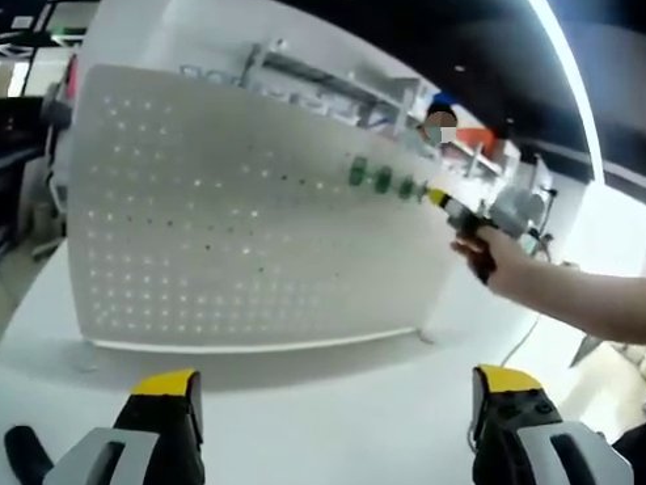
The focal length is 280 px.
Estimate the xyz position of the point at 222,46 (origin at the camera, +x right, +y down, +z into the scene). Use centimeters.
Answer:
(-97.1, -183.3, 202.3)

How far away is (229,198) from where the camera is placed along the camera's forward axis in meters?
0.313

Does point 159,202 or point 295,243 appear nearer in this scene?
point 159,202

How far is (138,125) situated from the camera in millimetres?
229

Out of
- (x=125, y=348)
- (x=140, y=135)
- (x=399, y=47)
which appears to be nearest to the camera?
(x=140, y=135)

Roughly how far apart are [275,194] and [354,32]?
10.152 feet

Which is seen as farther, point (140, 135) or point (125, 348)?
point (125, 348)

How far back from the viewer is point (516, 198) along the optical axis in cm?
30.3

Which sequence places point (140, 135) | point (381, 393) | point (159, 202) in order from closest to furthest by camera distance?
1. point (140, 135)
2. point (159, 202)
3. point (381, 393)

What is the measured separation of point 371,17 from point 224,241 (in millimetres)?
2927

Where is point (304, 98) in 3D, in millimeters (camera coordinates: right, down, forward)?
(-156, -1146, 2022)

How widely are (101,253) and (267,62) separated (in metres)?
2.424

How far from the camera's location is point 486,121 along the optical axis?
3.618 meters

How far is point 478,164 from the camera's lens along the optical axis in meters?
3.779

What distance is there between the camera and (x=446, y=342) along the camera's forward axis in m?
0.613

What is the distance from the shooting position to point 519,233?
12.08 inches

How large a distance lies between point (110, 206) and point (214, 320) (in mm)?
213

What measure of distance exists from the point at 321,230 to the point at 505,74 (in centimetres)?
337.9

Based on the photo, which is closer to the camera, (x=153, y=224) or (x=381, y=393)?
(x=153, y=224)

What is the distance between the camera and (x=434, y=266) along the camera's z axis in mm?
563

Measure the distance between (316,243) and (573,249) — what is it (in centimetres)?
572.4

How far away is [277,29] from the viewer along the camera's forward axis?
214.6 centimetres

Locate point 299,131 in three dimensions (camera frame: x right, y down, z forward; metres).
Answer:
(-0.029, -0.132, 0.316)
